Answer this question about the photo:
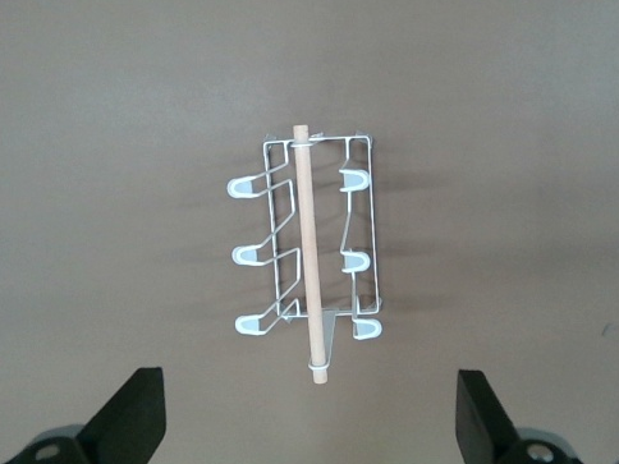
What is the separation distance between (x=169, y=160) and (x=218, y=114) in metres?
0.09

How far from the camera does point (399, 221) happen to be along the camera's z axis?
0.63 metres

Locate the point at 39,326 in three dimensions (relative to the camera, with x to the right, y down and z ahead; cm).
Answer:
(-37.2, 13.0, 71.1)

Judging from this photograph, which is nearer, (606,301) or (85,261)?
(606,301)

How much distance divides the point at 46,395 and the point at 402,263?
1.753 ft

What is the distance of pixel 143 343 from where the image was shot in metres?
0.70

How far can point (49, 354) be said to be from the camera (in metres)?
0.72

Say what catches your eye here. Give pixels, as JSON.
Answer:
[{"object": "rack", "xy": [345, 262]}]

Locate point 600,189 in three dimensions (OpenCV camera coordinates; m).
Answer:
(0.364, -0.053, 0.593)

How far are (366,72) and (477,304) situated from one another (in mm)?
330

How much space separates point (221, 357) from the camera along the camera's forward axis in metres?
0.69

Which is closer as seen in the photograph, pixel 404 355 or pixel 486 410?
pixel 486 410

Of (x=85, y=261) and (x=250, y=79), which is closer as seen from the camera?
(x=250, y=79)

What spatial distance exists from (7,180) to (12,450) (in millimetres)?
393

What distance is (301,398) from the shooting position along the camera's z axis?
2.268 feet

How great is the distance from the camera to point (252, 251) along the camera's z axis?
49.3 centimetres

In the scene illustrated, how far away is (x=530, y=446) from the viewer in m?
0.11

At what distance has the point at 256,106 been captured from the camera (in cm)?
62.1
